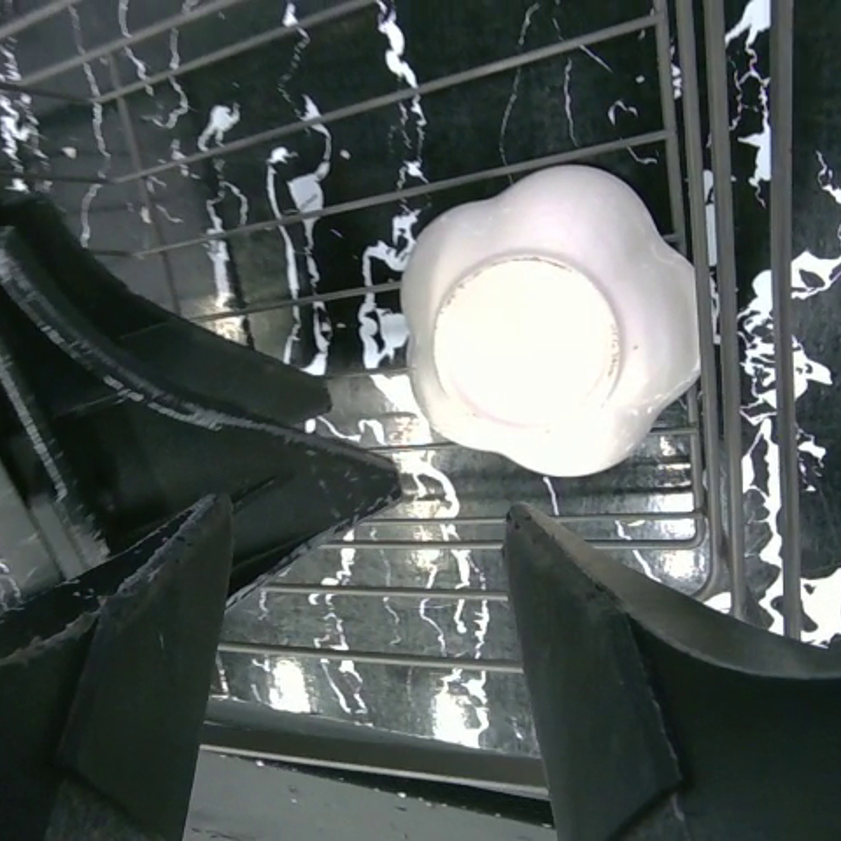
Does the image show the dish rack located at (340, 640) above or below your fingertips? Below.
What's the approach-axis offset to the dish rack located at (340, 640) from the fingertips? 55 mm.
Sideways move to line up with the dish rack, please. Left by 12 mm.
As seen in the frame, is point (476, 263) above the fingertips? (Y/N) Y.
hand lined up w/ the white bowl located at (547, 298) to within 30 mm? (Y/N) N.
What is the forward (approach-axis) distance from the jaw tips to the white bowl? 64 mm.
